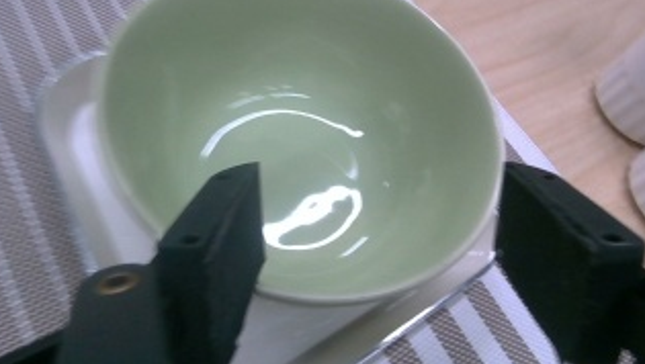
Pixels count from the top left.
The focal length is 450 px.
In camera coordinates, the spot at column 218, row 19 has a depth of 15.5cm.
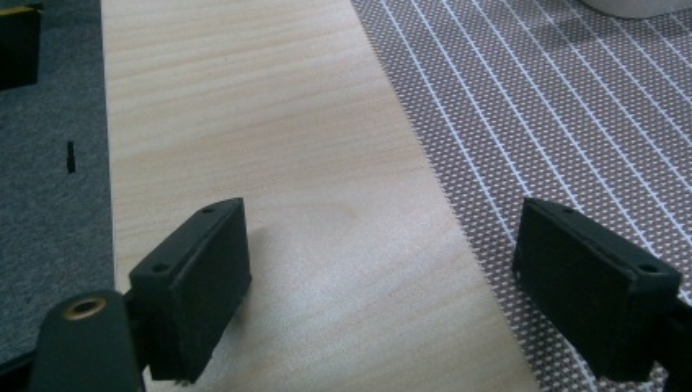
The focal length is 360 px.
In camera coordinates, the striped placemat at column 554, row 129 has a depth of 12.4cm.
